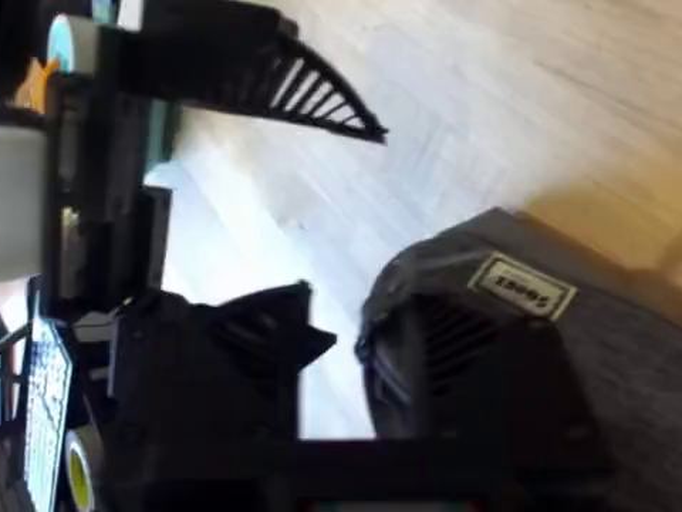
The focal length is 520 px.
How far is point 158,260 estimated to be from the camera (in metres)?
0.27

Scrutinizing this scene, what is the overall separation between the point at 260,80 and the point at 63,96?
0.07 meters

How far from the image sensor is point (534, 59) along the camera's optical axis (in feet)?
0.75

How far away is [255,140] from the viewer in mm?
391

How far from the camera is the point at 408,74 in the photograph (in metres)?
0.28

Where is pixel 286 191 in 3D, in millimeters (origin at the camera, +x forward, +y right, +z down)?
(371, -39, -46)

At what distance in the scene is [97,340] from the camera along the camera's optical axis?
0.64 m

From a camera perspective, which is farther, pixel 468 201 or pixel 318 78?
pixel 468 201

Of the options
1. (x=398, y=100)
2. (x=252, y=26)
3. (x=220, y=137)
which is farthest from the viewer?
(x=220, y=137)

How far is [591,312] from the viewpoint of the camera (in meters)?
0.20

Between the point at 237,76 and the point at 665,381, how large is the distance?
0.18 meters

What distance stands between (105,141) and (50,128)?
21mm

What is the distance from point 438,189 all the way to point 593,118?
3.31 inches

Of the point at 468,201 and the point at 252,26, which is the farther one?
the point at 468,201

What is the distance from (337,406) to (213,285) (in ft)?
0.56

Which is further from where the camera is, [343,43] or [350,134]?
[343,43]

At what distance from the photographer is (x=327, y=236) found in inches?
13.53

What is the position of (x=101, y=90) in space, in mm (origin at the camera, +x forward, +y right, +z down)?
(192, -88, -61)

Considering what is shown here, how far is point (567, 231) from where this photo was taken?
227 mm

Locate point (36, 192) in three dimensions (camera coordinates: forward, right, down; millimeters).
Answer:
(200, -116, -24)

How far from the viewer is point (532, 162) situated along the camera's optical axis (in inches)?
9.26

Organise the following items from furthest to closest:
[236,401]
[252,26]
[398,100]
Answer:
1. [398,100]
2. [252,26]
3. [236,401]

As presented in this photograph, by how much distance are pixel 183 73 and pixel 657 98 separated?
179 mm
